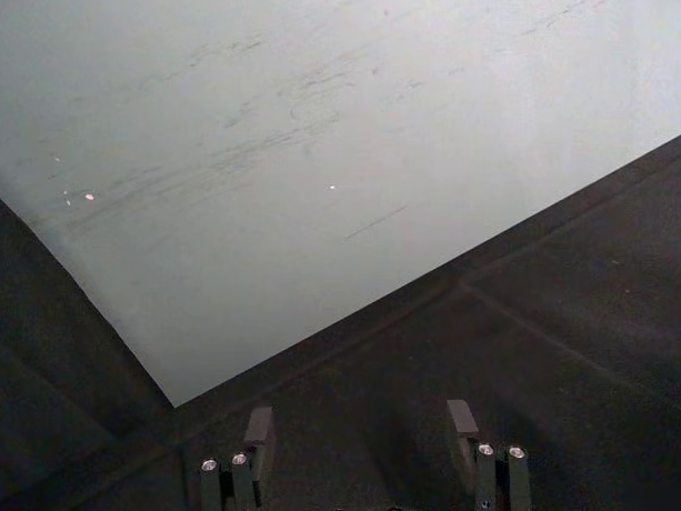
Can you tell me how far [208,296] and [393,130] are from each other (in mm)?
407

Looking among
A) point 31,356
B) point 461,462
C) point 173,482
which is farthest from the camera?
point 31,356

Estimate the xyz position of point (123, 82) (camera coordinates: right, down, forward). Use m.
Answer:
(-0.289, -0.230, 0.576)

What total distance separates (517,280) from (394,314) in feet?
0.379

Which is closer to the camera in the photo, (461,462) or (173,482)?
(461,462)

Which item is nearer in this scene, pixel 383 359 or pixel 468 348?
pixel 468 348

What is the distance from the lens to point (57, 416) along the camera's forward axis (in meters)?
0.580

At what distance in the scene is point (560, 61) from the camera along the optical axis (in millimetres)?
786

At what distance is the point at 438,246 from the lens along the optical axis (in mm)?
826

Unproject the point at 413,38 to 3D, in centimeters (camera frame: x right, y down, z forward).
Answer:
(11.7, -34.5, 68.3)

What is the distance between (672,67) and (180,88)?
959 millimetres

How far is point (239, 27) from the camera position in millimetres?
599

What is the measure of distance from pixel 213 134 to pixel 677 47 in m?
0.928

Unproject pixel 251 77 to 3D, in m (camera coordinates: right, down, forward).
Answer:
(-0.128, -0.257, 0.624)

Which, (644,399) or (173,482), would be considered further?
(173,482)

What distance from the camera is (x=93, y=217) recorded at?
0.619 m

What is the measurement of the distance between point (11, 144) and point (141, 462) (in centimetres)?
44.9

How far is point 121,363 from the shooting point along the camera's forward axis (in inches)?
25.49

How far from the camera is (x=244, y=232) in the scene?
69.6 centimetres

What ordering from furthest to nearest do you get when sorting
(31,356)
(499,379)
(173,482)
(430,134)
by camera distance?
(430,134) > (31,356) > (173,482) > (499,379)

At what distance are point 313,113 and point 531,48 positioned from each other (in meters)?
0.415

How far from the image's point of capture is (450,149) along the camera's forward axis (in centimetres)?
76.8

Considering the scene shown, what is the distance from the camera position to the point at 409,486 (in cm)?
26.8
